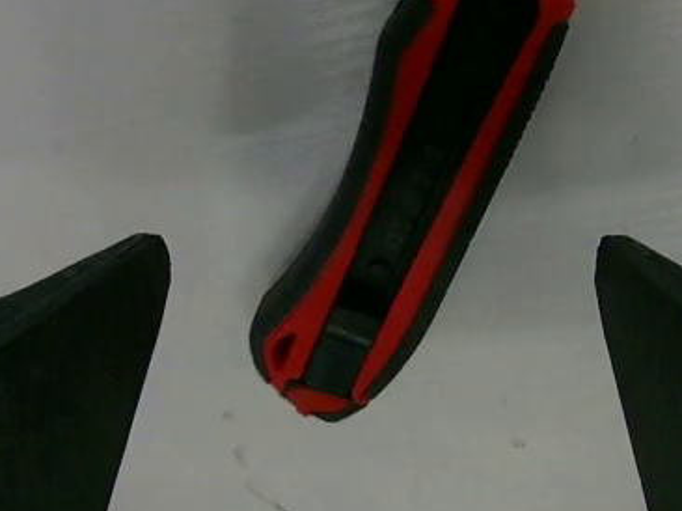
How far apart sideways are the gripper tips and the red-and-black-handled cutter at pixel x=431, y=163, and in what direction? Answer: 1.1 cm right.
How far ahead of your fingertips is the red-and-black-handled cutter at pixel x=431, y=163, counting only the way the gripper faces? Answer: About 1.6 cm.
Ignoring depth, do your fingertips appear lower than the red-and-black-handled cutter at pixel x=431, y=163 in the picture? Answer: Yes.
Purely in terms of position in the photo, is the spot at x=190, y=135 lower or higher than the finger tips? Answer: Higher.
